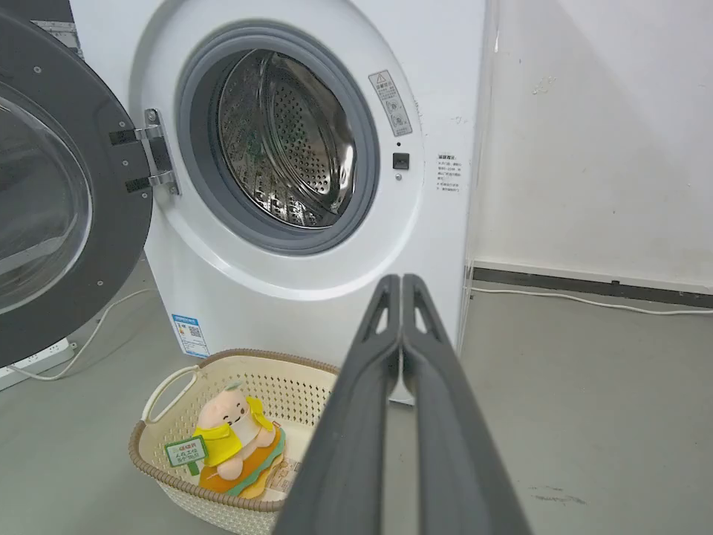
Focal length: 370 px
the spot at (274, 406) camera depth ... 695 mm
the spot at (243, 241) distance to camera ... 663 mm
the spot at (412, 135) depth estimate ... 465 mm
measured distance the spot at (656, 151) to the spot at (274, 406) ... 1013 mm
the spot at (61, 479) distance to camera ... 652 mm
camera depth of the spot at (124, 250) ... 617 mm
